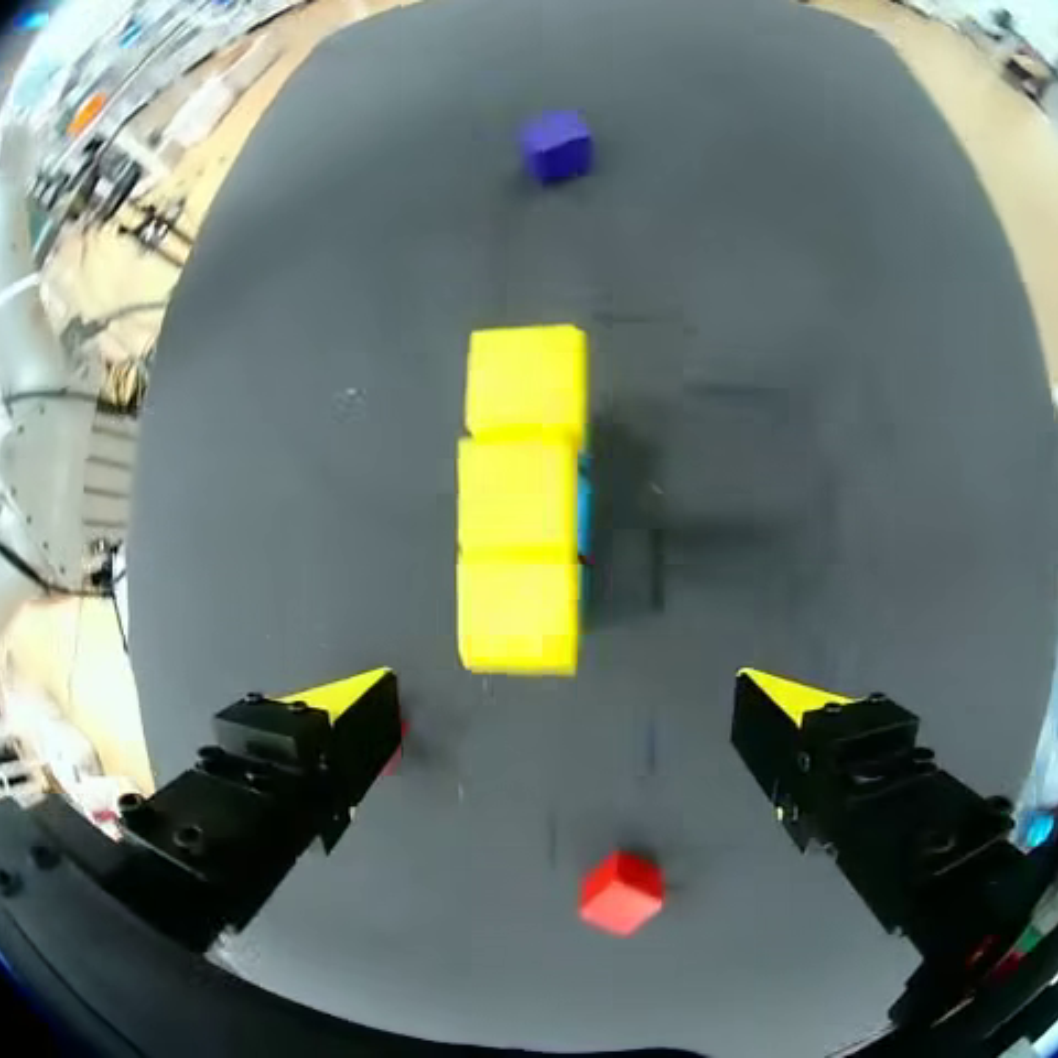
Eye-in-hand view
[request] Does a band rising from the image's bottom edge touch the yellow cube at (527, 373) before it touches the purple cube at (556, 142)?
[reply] yes
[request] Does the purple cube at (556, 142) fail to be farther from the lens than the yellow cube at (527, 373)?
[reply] no
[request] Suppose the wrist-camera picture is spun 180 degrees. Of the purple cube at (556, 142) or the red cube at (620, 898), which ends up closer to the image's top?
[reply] the red cube
